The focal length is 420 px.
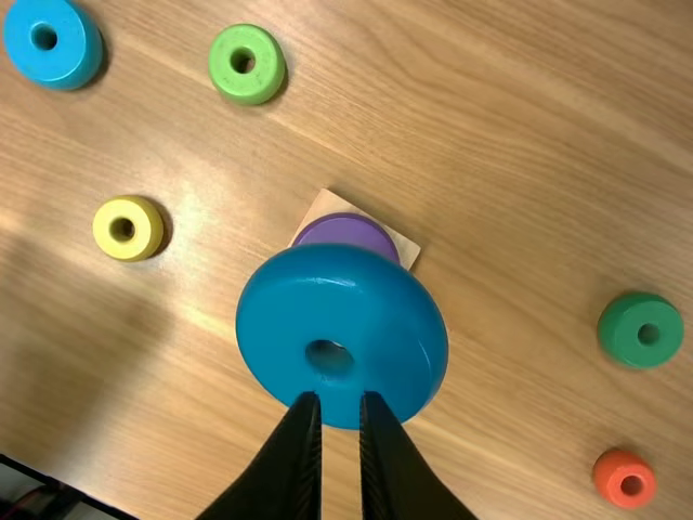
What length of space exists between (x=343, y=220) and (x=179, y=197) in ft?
0.430

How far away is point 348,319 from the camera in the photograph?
0.117 meters

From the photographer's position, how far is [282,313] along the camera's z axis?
0.122 meters

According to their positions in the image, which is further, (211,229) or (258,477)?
(211,229)

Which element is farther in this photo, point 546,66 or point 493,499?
point 493,499

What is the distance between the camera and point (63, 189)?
0.316m

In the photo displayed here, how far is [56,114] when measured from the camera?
309 millimetres

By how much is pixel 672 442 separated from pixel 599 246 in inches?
6.94

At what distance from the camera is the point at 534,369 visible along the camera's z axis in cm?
33.2

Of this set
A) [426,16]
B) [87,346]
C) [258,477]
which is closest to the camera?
[258,477]

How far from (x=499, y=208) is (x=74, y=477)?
40.5 cm

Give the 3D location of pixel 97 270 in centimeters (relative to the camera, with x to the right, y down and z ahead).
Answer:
(-18.7, 0.6, 32.3)

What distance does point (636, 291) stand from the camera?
1.061ft

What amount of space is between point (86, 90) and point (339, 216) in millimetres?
212

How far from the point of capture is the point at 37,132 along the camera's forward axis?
0.311 metres

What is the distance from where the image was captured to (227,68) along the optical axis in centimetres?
28.6

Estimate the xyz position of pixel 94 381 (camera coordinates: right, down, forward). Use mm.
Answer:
(-196, 96, 334)
